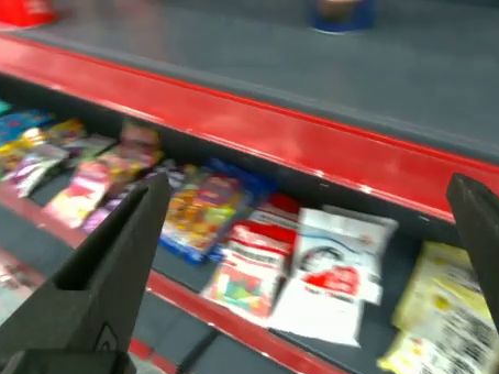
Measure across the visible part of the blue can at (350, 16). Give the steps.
Physical size: about 6.5 cm
Opposite edges: (310, 16), (375, 16)
Size in the image = 375 - 310 = 65 px
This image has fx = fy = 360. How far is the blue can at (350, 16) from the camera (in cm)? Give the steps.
Distance from the camera = focal length * physical size / size in the image = 360 * 6.5 / 65 = 36.0 cm
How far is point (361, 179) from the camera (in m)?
0.25
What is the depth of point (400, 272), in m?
0.65
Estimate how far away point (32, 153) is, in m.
0.89
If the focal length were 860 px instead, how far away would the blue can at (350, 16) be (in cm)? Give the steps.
Distance from the camera = focal length * physical size / size in the image = 860 * 6.5 / 65 = 86.0 cm
